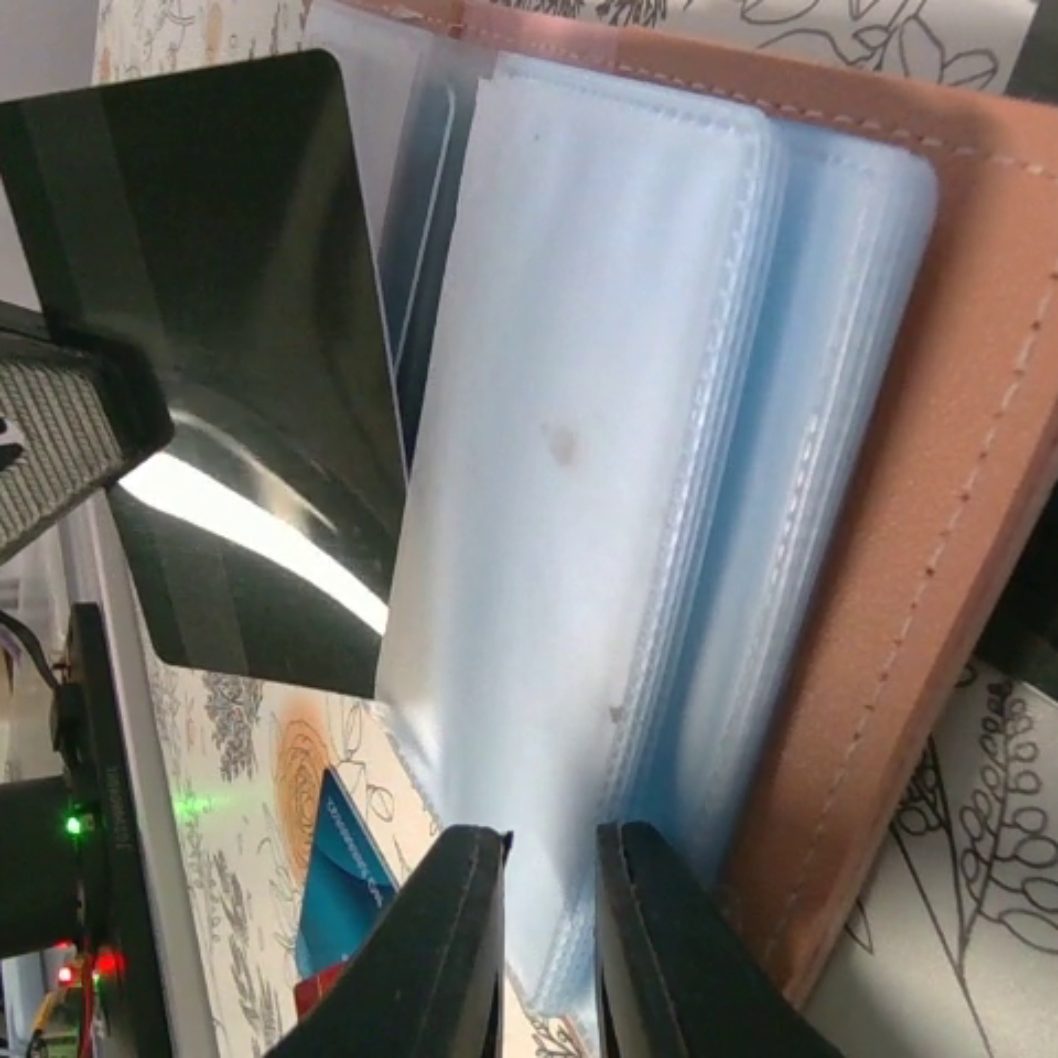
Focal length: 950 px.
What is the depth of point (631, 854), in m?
0.083
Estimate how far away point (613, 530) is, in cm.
8.5
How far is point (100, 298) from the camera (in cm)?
13.1
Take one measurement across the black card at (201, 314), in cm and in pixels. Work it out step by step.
Physical size ~ 8.7 cm
Endpoints: (161, 79), (264, 678)
Apparent size = sqrt((264 - 161)**2 + (678 - 79)**2) = 608 px
